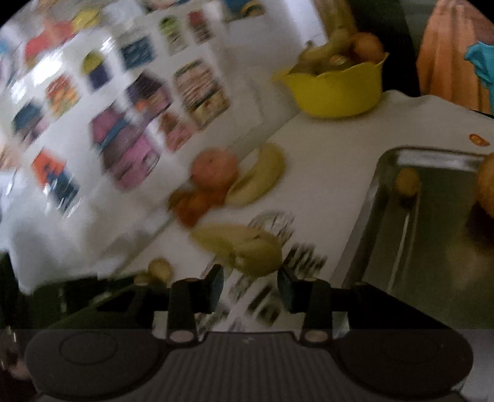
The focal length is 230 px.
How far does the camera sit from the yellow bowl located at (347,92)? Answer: 29.5 cm
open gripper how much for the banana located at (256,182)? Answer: 3.6 cm
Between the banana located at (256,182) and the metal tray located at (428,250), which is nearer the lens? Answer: The metal tray
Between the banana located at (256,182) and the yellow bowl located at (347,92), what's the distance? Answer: 20.8 cm
